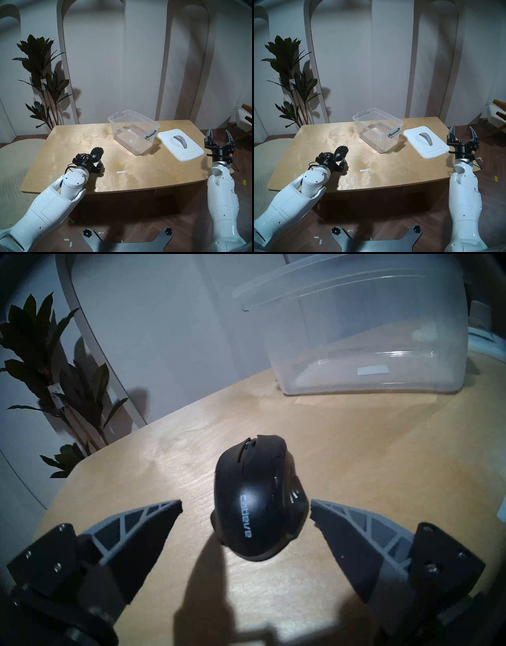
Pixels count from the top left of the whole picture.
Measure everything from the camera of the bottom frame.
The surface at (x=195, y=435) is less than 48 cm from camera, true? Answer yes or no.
yes

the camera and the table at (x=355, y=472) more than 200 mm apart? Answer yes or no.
no

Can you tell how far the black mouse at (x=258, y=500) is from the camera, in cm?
Looks like 11.4 cm.

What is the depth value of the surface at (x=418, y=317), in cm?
About 14.0 cm from the camera.

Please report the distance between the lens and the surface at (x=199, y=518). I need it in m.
Maybe 0.164 m.

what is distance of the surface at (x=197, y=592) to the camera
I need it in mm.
About 112 mm.

